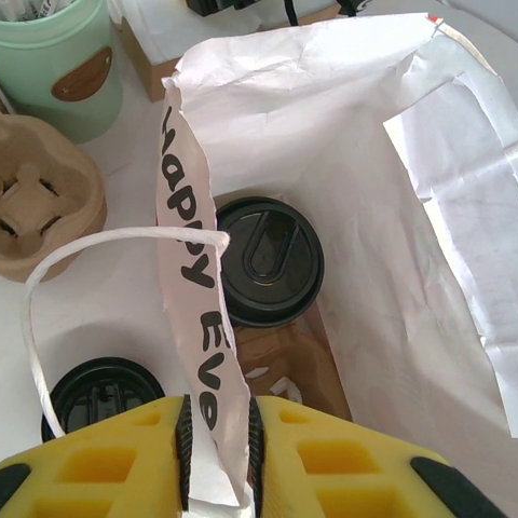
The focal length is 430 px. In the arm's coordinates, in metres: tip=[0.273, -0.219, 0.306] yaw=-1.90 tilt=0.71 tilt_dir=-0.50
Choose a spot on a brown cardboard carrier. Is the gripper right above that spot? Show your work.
Brown cardboard carrier: at (4, 182)
Going straight down, the gripper lands at: (198, 399)
Error right in the image ≈ -0.137 m
Error up in the image ≈ 0.151 m
Image right, in the arm's axes = (cos(yaw), sin(yaw)) = (cos(-1.90), sin(-1.90)) = (-0.323, -0.946)
Image up, in the arm's axes = (-sin(yaw), cos(yaw)) = (0.946, -0.323)
Move = error right × image right + error up × image up = -0.137 × (-0.323, -0.946) + 0.151 × (0.946, -0.323) = (0.187, 0.081) m
Target = tip + move = (0.273, -0.219) + (0.187, 0.081) = (0.460, -0.138) m
Distance to move = √(0.187² + 0.081²) = 0.204 m
Lined up (within 0.02 m)? 0.204 ≥ 0.02, so no
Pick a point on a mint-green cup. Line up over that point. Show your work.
Mint-green cup: at (51, 64)
Going straight down, the gripper lands at: (198, 399)
Error right in the image ≈ -0.093 m
Error up in the image ≈ 0.217 m
Image right, in the arm's axes = (cos(yaw), sin(yaw)) = (cos(-1.90), sin(-1.90)) = (-0.323, -0.946)
Image up, in the arm's axes = (-sin(yaw), cos(yaw)) = (0.946, -0.323)
Move = error right × image right + error up × image up = -0.093 × (-0.323, -0.946) + 0.217 × (0.946, -0.323) = (0.235, 0.018) m
Target = tip + move = (0.273, -0.219) + (0.235, 0.018) = (0.508, -0.201) m
Distance to move = √(0.235² + 0.018²) = 0.236 m
Lined up already (within 0.02 m)? 0.236 ≥ 0.02, so no
